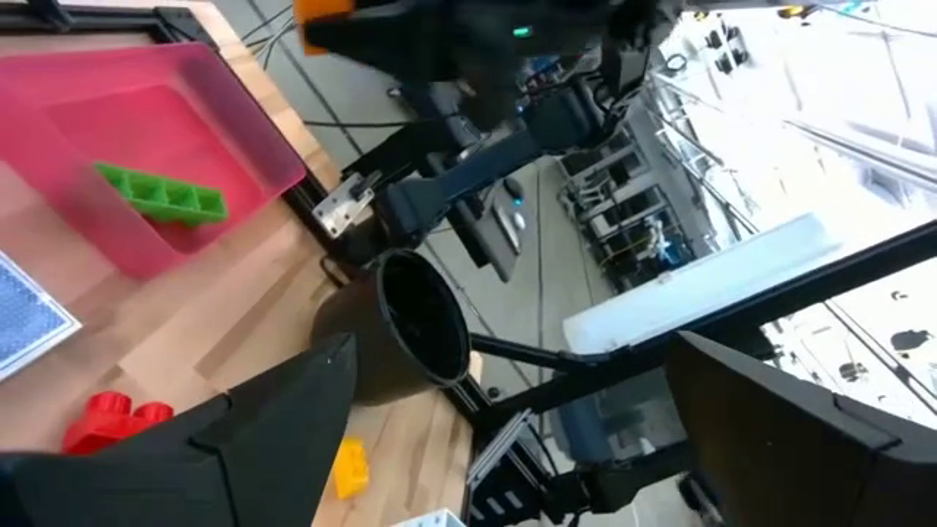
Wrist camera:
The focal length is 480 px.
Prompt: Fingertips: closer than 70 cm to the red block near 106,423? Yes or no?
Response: yes

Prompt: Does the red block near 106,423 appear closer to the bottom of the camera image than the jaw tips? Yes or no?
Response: yes

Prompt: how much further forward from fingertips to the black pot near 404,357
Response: approximately 0.331 m

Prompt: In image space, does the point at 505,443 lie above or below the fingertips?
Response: below

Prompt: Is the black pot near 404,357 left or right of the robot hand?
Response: left

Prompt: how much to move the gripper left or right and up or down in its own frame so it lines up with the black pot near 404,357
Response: 0.081 m to the left and 0.198 m down

